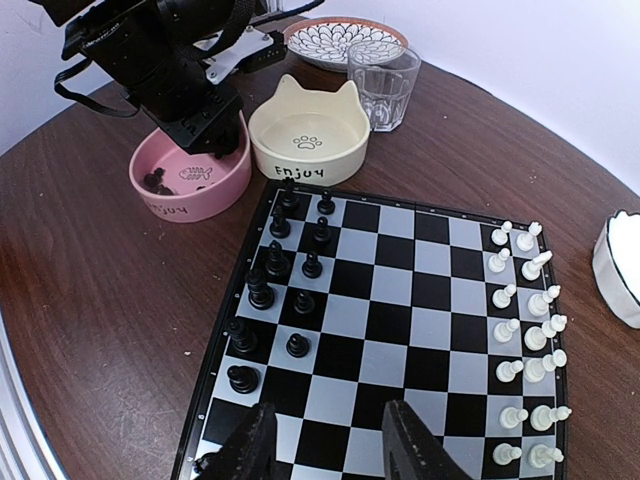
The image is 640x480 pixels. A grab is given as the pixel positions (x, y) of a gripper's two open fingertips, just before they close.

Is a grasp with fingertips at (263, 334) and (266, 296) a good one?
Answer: No

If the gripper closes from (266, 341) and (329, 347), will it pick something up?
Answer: Yes

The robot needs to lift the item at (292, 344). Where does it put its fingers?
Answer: [[295, 361], [298, 329]]

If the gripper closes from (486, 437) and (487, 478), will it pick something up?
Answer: No

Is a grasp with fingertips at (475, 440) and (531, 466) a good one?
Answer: Yes

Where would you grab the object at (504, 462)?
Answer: [[485, 455], [522, 452]]

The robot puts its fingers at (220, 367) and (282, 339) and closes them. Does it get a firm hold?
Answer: No

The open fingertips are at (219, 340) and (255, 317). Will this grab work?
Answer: Yes

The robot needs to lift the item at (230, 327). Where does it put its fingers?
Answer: [[218, 344], [265, 321]]

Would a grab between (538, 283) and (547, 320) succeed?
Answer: Yes

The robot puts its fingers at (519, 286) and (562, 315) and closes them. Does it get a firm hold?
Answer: Yes

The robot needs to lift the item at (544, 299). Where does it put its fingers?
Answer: [[527, 293], [553, 314]]

